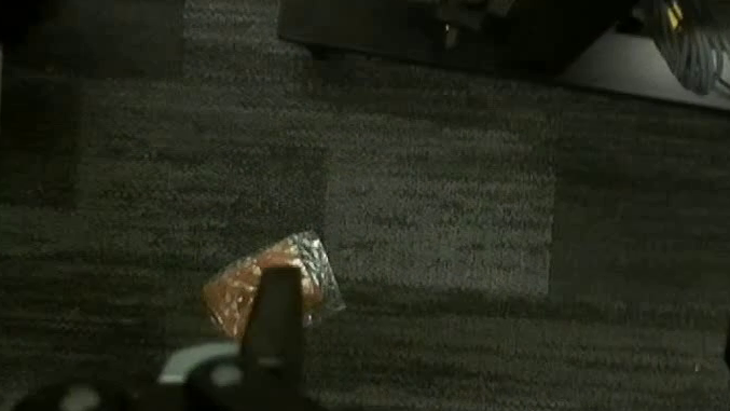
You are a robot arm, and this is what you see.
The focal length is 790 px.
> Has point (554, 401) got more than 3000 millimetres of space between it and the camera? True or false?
false
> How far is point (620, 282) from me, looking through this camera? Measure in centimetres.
110.8 centimetres
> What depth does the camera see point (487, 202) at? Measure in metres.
1.126 metres
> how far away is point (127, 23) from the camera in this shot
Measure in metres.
1.172 metres
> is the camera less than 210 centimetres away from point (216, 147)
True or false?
true
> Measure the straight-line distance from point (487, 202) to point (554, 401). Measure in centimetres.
29.8 centimetres
